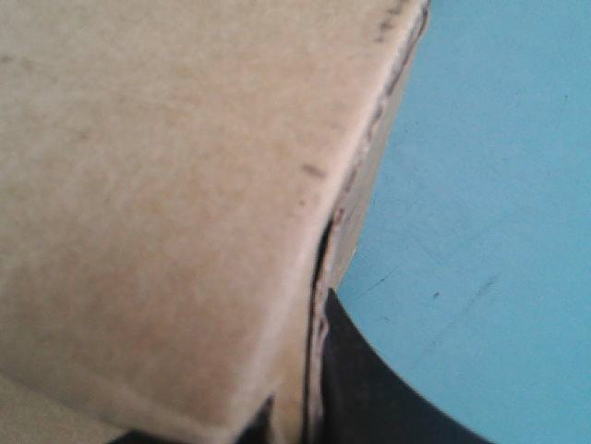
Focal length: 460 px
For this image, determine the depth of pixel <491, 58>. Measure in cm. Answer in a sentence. The z-distance from the camera to pixel <491, 58> is 32.2 cm.
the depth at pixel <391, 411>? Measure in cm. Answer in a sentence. The z-distance from the camera to pixel <391, 411> is 6.8 cm.
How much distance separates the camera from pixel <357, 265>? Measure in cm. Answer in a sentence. The range from the camera to pixel <357, 265> is 30.4 cm.
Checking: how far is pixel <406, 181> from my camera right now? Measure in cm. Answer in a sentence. The distance from the camera to pixel <406, 181> is 31.1 cm.
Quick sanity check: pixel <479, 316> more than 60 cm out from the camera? no
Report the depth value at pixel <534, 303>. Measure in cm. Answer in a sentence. Pixel <534, 303> is at a depth of 30.3 cm.
